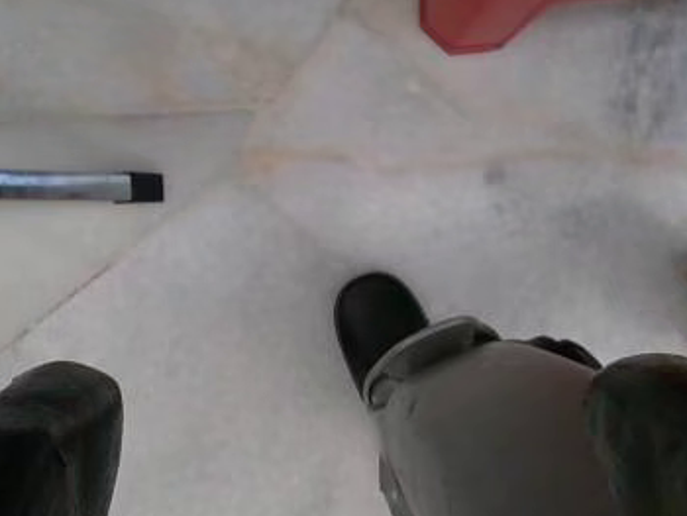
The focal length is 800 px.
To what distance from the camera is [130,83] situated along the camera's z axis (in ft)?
1.987

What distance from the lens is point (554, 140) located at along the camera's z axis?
24.57 inches

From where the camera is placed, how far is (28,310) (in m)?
0.601

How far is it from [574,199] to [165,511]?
15.89 inches

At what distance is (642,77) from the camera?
62.6cm

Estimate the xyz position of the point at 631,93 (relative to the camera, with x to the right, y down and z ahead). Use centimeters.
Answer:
(21.8, -12.3, 62.6)

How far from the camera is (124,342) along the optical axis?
607 millimetres

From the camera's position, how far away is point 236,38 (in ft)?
1.999

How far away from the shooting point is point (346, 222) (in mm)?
617

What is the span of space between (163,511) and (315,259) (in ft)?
0.768

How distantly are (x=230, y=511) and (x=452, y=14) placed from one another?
16.05 inches

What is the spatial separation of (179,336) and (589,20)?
0.392 m

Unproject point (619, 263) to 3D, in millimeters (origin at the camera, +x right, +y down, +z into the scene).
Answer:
(215, 6, 629)

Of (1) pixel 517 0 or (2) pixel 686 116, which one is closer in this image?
(1) pixel 517 0

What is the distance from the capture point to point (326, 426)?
2.018 ft

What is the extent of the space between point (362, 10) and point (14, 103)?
271 millimetres

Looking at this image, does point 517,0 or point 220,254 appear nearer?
point 517,0

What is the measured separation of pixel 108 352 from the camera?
60.6 centimetres

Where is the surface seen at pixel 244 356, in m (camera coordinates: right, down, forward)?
(-0.077, 0.077, 0.612)

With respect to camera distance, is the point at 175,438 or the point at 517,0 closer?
the point at 517,0

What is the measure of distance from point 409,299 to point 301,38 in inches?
8.39
